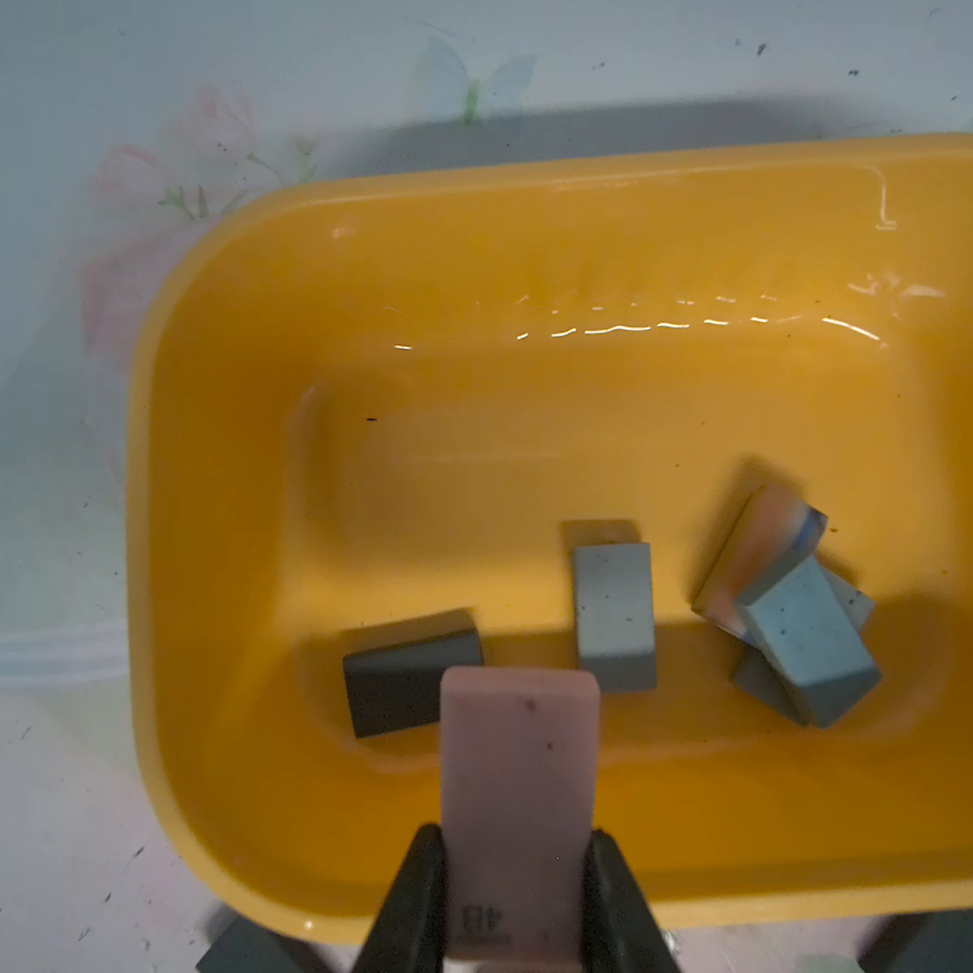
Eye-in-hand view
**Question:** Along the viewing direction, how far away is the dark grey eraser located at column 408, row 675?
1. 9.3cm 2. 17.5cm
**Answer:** 2

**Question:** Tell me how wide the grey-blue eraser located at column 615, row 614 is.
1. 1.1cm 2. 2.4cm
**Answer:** 2

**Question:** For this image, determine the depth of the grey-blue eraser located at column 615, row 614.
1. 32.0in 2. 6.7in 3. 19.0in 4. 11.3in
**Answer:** 2

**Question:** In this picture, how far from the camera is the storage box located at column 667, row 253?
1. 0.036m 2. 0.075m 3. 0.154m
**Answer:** 3

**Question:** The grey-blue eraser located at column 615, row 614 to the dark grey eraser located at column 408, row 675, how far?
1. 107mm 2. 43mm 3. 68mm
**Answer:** 3

